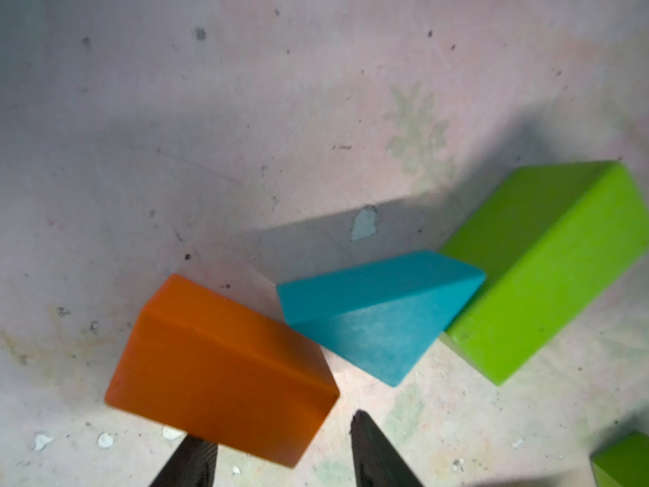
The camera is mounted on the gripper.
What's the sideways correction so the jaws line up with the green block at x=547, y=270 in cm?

7.0 centimeters right

